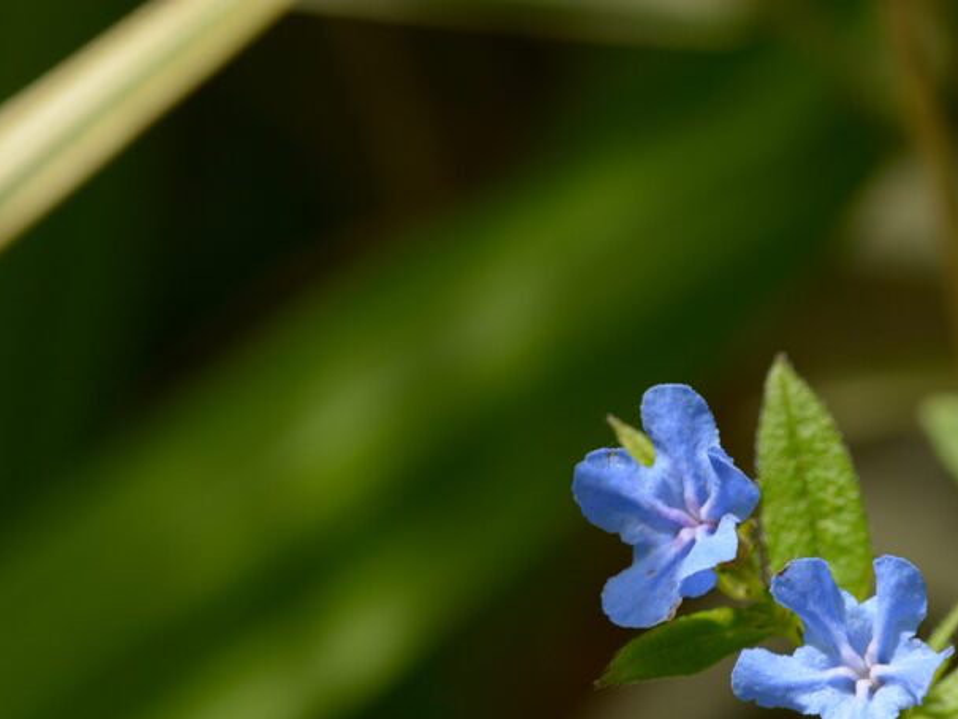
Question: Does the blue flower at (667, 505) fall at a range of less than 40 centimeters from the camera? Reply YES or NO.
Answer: YES

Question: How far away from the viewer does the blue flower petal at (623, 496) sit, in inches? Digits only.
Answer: 7.6

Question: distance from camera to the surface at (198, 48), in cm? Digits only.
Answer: 28.8

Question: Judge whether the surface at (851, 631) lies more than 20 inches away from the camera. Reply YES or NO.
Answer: NO

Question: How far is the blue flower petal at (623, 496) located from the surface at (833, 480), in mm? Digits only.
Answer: 19

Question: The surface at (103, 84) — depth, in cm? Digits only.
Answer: 28.8

